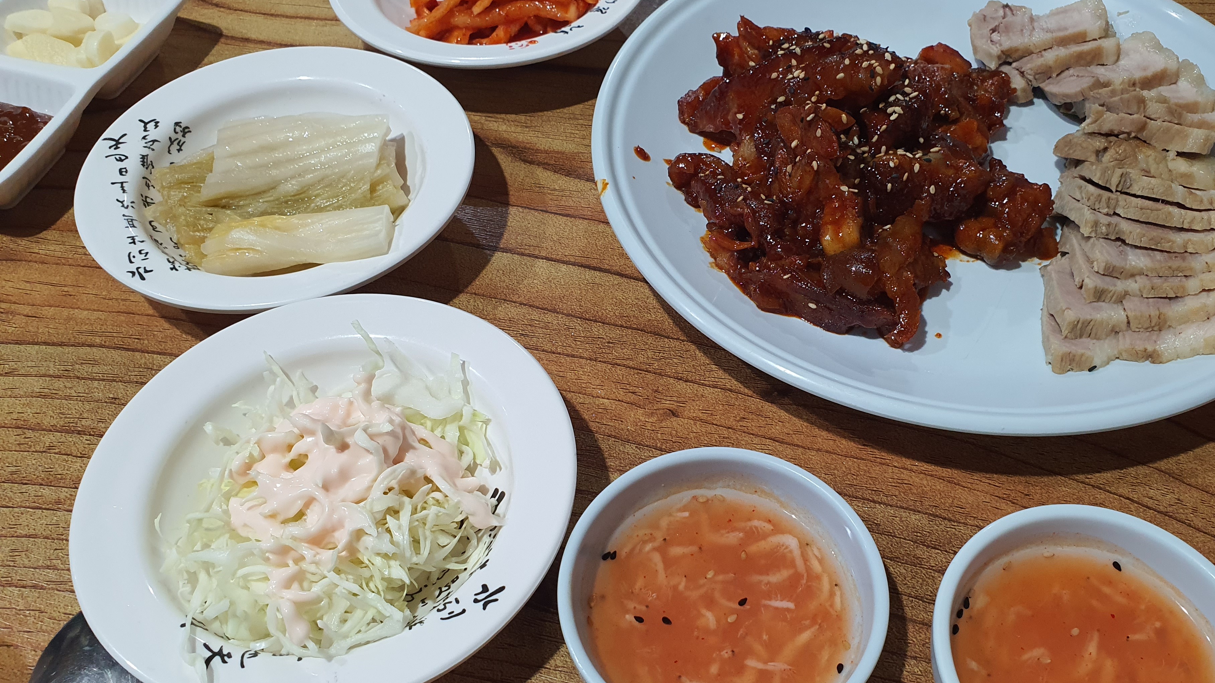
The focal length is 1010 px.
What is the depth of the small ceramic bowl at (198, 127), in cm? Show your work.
Endpoints: (76, 227), (473, 131)
Actual size ≈ 15.7 cm
Apparent size = √((473 - 76)² + (227 - 131)²) = 408 px
Distance from the camera = focal length · actual size / apparent size = 1010 · 15.7 / 408 = 38.9 cm
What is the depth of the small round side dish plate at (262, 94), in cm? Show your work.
Endpoints: (75, 222), (471, 131)
Actual size ≈ 15.7 cm
Apparent size = √((471 - 75)² + (222 - 131)²) = 406 px
Distance from the camera = focal length · actual size / apparent size = 1010 · 15.7 / 406 = 39.1 cm
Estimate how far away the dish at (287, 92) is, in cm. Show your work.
Endpoints: (75, 222), (471, 132)
Actual size ≈ 15.7 cm
Apparent size = √((471 - 75)² + (222 - 132)²) = 406 px
Distance from the camera = focal length · actual size / apparent size = 1010 · 15.7 / 406 = 39.1 cm
